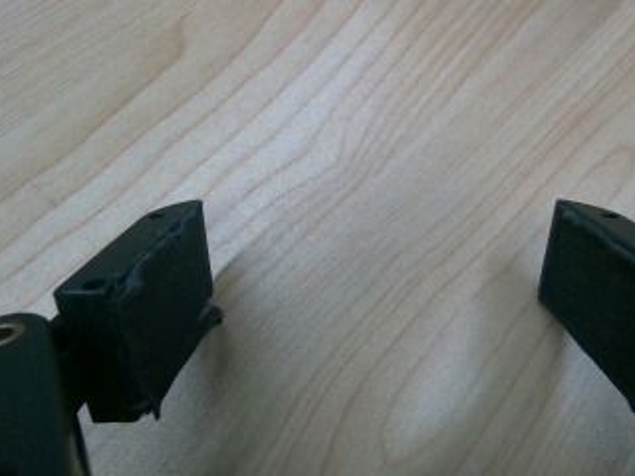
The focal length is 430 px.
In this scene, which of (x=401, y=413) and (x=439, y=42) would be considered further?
(x=439, y=42)

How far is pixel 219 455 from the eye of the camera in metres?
0.09

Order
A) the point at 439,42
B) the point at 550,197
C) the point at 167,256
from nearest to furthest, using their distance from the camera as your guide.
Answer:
the point at 167,256
the point at 550,197
the point at 439,42

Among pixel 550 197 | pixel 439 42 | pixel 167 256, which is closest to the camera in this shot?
pixel 167 256

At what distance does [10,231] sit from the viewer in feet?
0.37

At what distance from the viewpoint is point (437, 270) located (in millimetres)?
101

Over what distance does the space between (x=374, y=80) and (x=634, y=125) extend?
0.248 ft

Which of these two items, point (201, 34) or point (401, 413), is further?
point (201, 34)

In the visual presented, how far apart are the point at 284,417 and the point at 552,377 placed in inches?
2.28

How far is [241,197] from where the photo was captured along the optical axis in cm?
11.3

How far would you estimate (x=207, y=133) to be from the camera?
12.2 cm

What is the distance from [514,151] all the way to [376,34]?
0.190 ft

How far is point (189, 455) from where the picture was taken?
0.289 feet

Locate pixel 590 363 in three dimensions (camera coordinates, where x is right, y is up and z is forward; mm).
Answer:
(60, -28, 90)

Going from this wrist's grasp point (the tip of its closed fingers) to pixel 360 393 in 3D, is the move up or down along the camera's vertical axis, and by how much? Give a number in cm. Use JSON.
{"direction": "down", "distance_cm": 3.1}

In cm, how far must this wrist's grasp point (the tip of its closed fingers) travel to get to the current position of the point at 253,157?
4.3

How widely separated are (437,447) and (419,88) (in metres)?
0.10

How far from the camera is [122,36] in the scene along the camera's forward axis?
13.9 centimetres

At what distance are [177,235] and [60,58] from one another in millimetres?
97

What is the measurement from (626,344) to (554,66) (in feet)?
0.32

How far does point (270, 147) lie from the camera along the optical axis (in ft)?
0.39

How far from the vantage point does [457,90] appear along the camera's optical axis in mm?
124

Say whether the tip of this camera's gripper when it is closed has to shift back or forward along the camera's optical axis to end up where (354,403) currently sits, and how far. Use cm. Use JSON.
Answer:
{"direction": "back", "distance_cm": 2.1}

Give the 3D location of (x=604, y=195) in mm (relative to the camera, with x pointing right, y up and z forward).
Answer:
(75, 11, 107)

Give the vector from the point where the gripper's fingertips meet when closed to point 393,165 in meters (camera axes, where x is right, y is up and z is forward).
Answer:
(0.003, 0.021, 0.004)

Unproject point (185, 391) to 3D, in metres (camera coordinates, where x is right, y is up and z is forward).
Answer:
(-0.028, -0.033, 0.093)

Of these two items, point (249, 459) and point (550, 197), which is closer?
point (249, 459)
